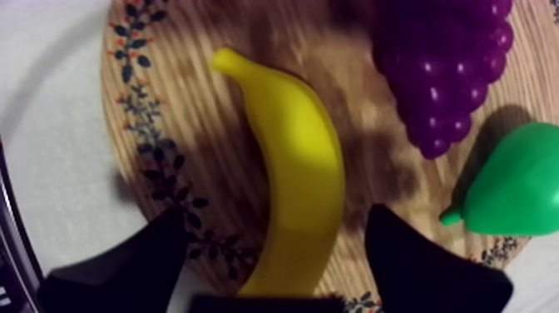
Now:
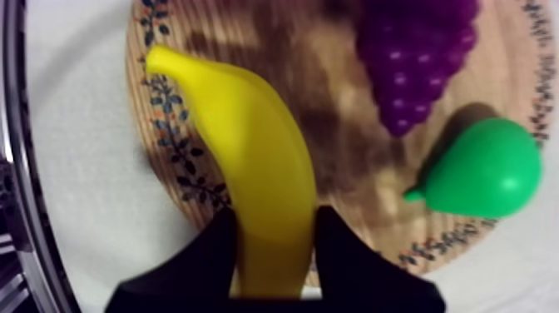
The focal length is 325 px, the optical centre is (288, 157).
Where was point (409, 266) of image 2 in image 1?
hidden
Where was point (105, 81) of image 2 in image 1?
[85, 128]
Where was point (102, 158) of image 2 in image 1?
[95, 215]
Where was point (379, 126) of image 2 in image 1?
[409, 147]
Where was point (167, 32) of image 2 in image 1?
[148, 64]
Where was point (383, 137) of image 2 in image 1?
[413, 159]
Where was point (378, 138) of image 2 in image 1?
[407, 161]
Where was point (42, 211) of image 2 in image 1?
[40, 271]
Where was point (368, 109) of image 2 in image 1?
[395, 129]
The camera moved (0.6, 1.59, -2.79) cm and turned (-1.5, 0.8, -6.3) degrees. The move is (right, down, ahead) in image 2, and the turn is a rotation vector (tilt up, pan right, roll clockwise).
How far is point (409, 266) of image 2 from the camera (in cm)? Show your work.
Same point in image 1: hidden, so can't triangulate
Depth ≈ 21.1 cm
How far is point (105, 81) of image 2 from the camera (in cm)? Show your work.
Same point in image 1: (85, 128)
Lens distortion: too large to triangulate
Depth ≈ 17.3 cm
